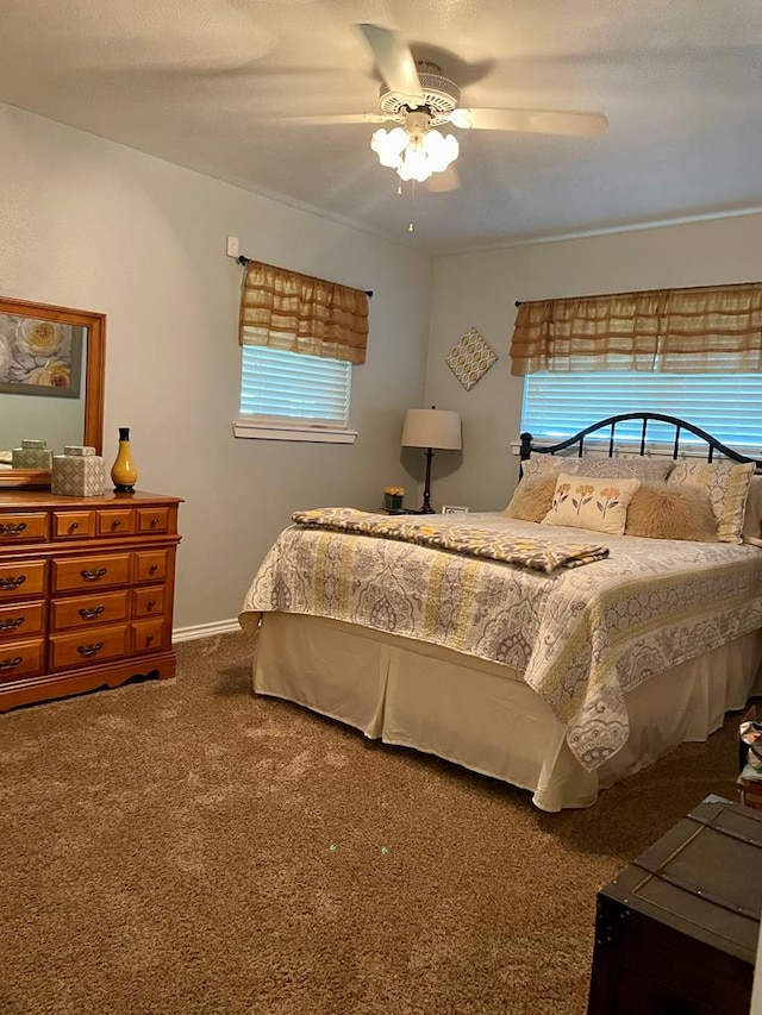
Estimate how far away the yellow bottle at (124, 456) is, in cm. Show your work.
Opposite edges: (124, 427), (124, 493)
Actual span ≈ 31.0 cm
Span in pixels = 493 - 427 = 66 px
Focal length ≈ 760 px
Depth = focal length × actual span / span in pixels = 760 × 31.0 / 66 = 357.0 cm
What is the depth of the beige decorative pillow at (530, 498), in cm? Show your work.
Opposite edges: (503, 513), (556, 476)
Actual span ≈ 34.9 cm
Span in pixels = √((556 - 503)² + (513 - 476)²) = 65 px
Depth = focal length × actual span / span in pixels = 760 × 34.9 / 65 = 408.1 cm
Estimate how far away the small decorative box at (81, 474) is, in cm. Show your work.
Opposite edges: (50, 471), (106, 472)
Actual span ≈ 24.3 cm
Span in pixels = √((106 - 50)² + (472 - 471)²) = 56 px
Depth = focal length × actual span / span in pixels = 760 × 24.3 / 56 = 329.8 cm
